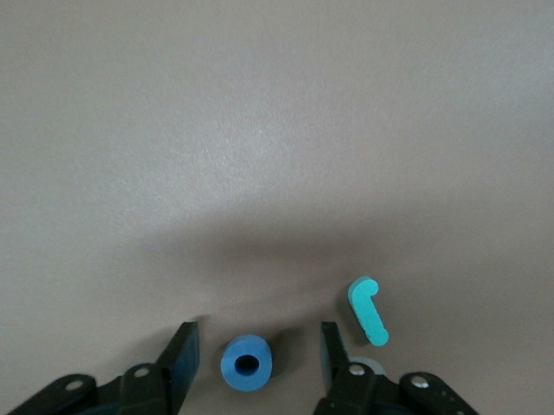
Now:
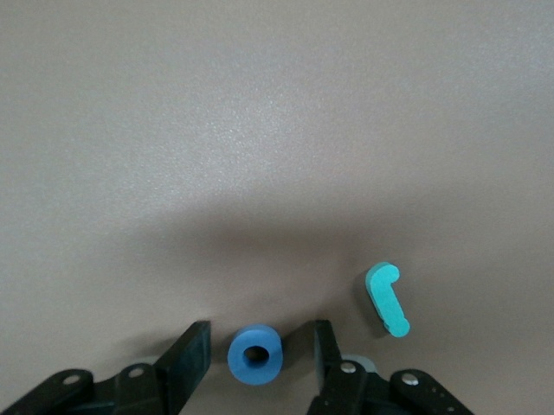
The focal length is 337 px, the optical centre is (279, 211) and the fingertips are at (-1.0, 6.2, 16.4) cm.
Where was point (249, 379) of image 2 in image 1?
[241, 386]
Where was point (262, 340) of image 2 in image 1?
[253, 350]
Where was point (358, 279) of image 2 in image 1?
[342, 292]
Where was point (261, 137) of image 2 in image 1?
[262, 145]
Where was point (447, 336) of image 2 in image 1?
[423, 345]
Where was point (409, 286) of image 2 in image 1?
[388, 299]
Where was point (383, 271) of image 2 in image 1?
[364, 285]
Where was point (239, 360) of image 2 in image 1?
[231, 368]
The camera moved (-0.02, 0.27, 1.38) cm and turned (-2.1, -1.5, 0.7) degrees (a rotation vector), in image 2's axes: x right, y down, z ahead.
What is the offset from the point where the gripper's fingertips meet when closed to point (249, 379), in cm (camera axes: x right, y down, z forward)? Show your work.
Same point in image 1: (241, 386)
Lens distortion: small
Without the rotation = (241, 386) rotated by (2.1, 1.5, -0.7) degrees = (253, 371)
Parallax in y = 371 - 379 = -8 px, too small to triangulate
Depth ≈ 14.7 cm
Right of the camera = (x - centre x) · depth / focal length = (249 - 279) · 14.7 / 337 = -1.3 cm
Down from the camera = (y - centre y) · depth / focal length = (379 - 211) · 14.7 / 337 = 7.3 cm
From the fingertips = (right, down, depth) - fingertips = (-1.3, 7.3, 14.7) - (-1.0, 6.2, 16.4) = (-0.3, 1.1, -1.7) cm
Would the fingertips close on that exact spot? maybe
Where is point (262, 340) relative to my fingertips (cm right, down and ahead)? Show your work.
Same point in image 1: (253, 350)
Lens distortion: small
Without the rotation = (253, 350) rotated by (2.1, 1.5, -0.7) degrees = (264, 336)
Parallax in y = 336 - 340 = -4 px, too small to triangulate
Depth ≈ 14.6 cm
Right of the camera = (x - centre x) · depth / focal length = (262 - 279) · 14.6 / 337 = -0.7 cm
Down from the camera = (y - centre y) · depth / focal length = (340 - 211) · 14.6 / 337 = 5.6 cm
From the fingertips = (right, down, depth) - fingertips = (-0.7, 5.6, 14.6) - (-1.0, 6.2, 16.4) = (0.3, -0.6, -1.8) cm
Would the fingertips close on that exact spot? yes
